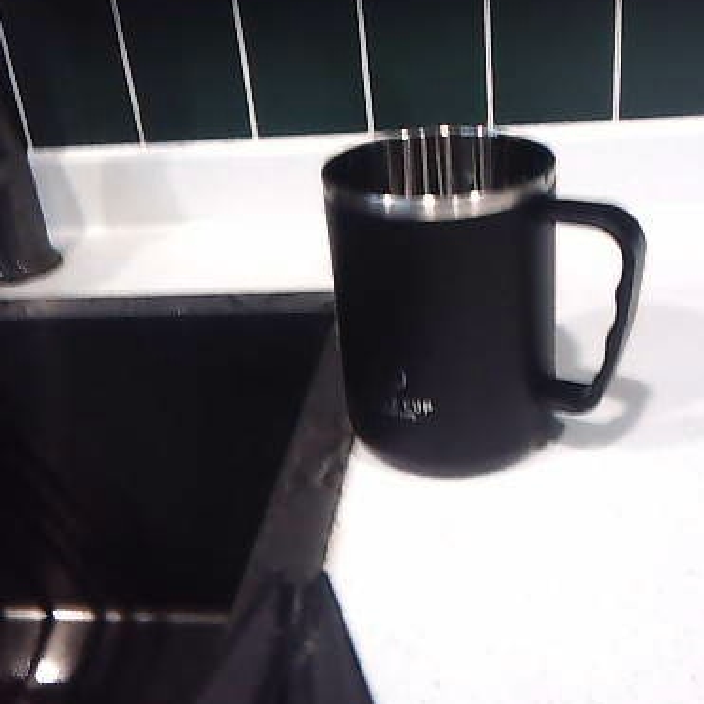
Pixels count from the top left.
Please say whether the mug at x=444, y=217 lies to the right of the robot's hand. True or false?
True
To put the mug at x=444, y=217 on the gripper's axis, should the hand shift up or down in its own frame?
Down
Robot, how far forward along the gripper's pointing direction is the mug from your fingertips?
Roughly 18.8 centimeters
